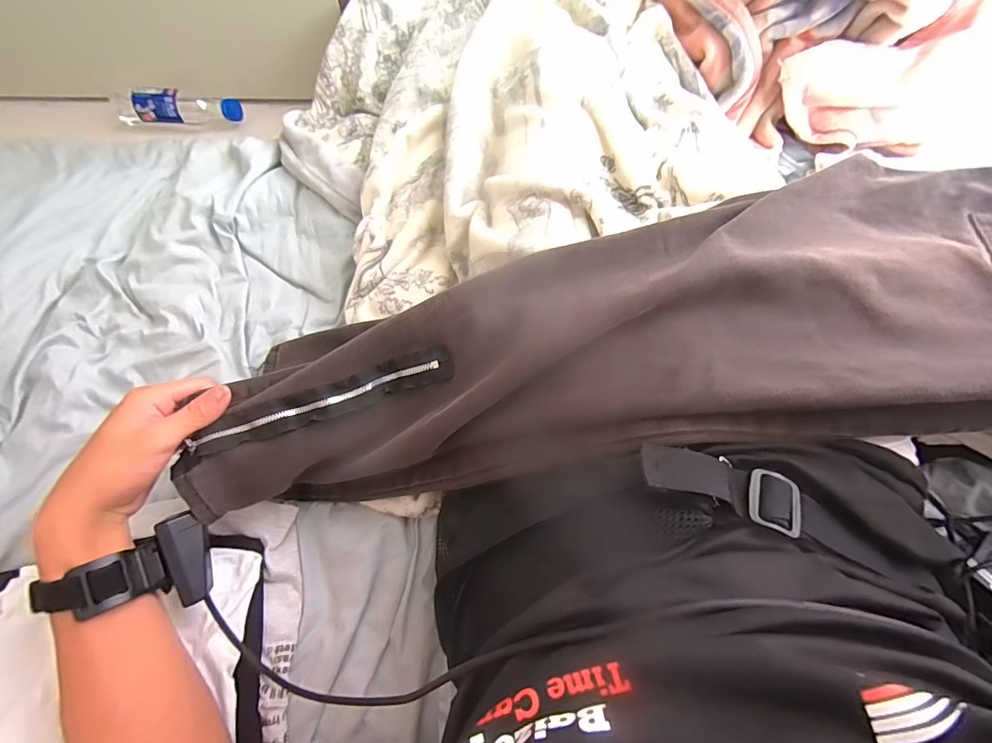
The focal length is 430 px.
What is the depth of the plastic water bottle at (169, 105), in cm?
69.9
